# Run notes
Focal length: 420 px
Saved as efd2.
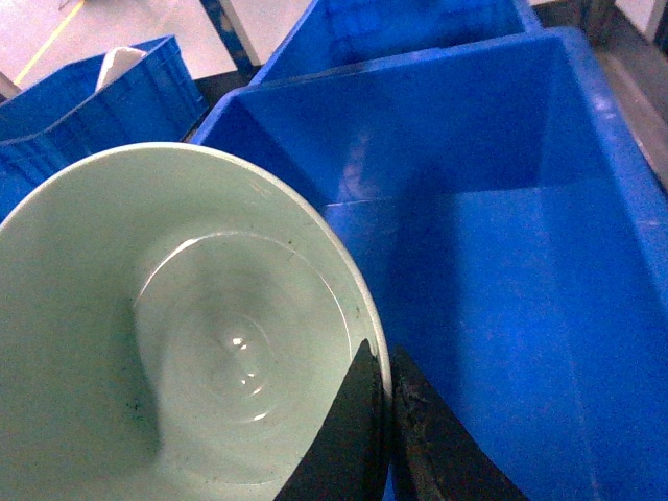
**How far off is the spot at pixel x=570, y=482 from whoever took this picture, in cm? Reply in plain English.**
The depth at the spot at pixel x=570, y=482 is 28.6 centimeters.

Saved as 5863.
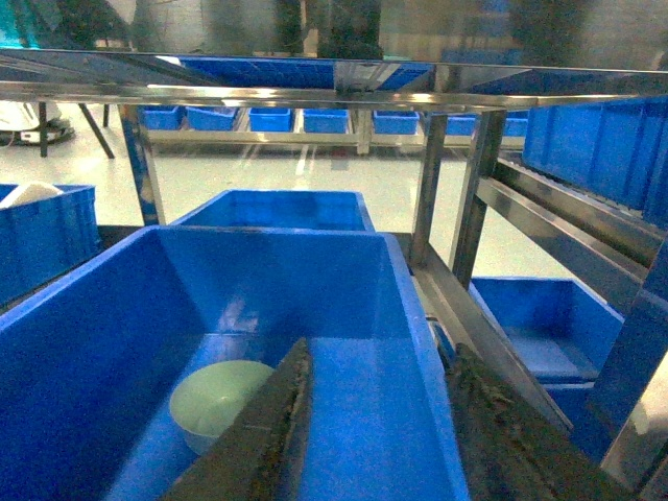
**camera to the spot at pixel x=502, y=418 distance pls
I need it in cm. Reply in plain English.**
The z-distance from the camera to the spot at pixel x=502, y=418 is 7.3 centimeters.

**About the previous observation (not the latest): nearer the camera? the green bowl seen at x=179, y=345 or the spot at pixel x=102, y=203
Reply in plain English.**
Measured from the camera, the closer of the green bowl seen at x=179, y=345 and the spot at pixel x=102, y=203 is the spot at pixel x=102, y=203.

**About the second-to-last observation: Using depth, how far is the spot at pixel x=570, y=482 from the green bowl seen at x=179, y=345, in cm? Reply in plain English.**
Straight-line distance, the spot at pixel x=570, y=482 to the green bowl seen at x=179, y=345: 28.6 centimeters.

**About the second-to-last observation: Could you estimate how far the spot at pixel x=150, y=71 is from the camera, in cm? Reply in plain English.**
Relative to the camera, the spot at pixel x=150, y=71 sits at a depth of 81.7 centimeters.

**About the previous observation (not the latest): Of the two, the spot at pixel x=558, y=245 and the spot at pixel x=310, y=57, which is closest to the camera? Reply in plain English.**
When the spot at pixel x=558, y=245 and the spot at pixel x=310, y=57 are compared by distance to the camera, the closer is the spot at pixel x=558, y=245.

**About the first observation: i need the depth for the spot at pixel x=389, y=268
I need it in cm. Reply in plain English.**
From the lens, the spot at pixel x=389, y=268 is about 46.2 centimeters away.

